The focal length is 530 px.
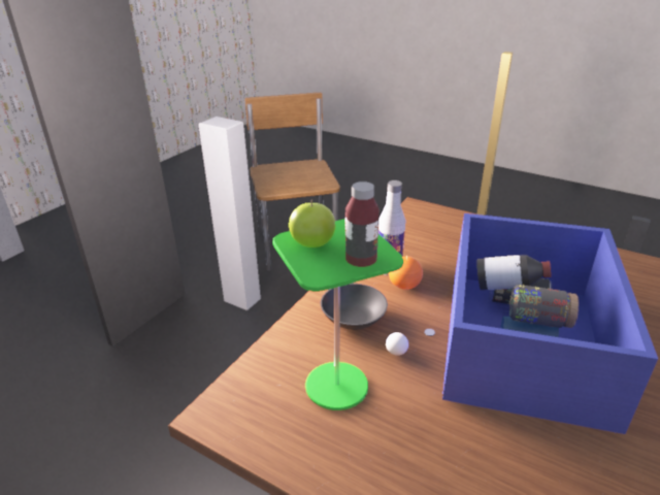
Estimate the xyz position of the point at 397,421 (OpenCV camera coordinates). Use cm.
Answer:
(11.6, 29.8, 90.0)

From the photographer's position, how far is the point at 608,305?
1003mm

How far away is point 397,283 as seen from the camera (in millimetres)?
1193

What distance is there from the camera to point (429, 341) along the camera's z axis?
106.9cm

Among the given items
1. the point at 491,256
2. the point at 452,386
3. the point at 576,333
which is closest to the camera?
the point at 452,386

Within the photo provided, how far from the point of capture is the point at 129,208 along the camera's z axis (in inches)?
89.32

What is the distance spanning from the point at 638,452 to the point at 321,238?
61.6cm

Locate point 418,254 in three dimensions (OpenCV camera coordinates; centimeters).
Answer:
(22.7, 1.7, 135.0)

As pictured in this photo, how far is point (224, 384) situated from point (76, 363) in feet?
5.395

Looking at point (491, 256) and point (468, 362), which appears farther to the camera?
point (491, 256)

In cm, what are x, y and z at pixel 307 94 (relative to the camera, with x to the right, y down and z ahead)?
(-12.1, -83.3, 285.7)

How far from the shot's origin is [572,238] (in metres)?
1.129

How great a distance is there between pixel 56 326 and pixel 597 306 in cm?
238.0

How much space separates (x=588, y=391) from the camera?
2.780 feet

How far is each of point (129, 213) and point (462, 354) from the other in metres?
1.805

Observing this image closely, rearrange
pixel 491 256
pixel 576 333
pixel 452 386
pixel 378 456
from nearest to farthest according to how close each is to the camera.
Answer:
pixel 378 456, pixel 452 386, pixel 576 333, pixel 491 256

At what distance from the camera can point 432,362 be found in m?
1.019

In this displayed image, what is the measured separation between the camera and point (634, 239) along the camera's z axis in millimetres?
2292

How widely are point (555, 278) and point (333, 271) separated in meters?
0.665

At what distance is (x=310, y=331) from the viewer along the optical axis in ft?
3.606

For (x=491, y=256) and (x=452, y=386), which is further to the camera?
(x=491, y=256)

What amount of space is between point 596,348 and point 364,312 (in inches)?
18.71
